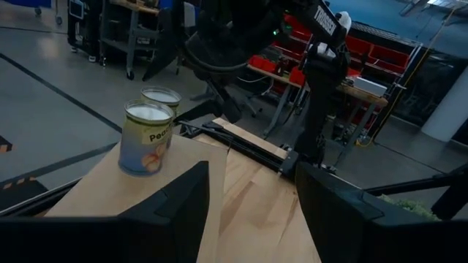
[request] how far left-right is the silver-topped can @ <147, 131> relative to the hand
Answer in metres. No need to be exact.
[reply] Should be 0.13 m to the left.
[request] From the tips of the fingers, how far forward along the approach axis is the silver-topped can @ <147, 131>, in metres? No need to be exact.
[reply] Around 0.20 m forward.
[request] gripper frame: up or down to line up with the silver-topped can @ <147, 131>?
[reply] You'd move down.
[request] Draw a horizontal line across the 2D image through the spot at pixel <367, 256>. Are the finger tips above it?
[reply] Yes.
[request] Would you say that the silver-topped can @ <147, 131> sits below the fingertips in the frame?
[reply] No.
